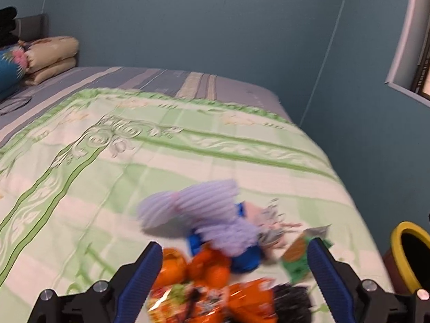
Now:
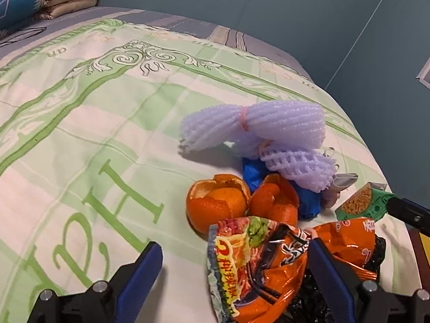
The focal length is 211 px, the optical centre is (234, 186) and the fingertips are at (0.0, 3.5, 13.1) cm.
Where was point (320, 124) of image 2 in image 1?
[230, 202]
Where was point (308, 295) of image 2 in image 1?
out of view
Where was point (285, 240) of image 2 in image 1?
[202, 298]
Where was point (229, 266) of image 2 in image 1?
[159, 317]
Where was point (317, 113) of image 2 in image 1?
[227, 192]
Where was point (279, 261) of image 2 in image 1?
[196, 313]
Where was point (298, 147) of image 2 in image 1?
[219, 220]
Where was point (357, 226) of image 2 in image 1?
[253, 288]
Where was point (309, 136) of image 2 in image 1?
[222, 213]
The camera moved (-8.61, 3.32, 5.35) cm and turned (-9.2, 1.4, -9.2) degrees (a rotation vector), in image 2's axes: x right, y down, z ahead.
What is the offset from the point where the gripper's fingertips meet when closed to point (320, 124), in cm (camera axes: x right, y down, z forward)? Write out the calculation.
In image 1: (230, 202)
Lens distortion: too large to triangulate
Estimated depth: about 17.4 cm
Right of the camera: about 7.8 cm
Down from the camera: about -5.6 cm
Offset = (right, down, depth) - fingertips = (7.8, -5.6, 17.4) - (0.0, 3.5, 13.1) = (7.8, -9.1, 4.3) cm
Between the fingers? no
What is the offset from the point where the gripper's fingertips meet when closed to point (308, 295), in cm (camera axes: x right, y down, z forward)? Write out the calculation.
In image 1: out of view, so can't triangulate
Estimated depth: about 12.9 cm
Right of the camera: about 5.3 cm
Down from the camera: about 7.7 cm
Offset = (right, down, depth) - fingertips = (5.3, 7.7, 12.9) - (0.0, 3.5, 13.1) = (5.3, 4.2, -0.2) cm
Between the fingers? no
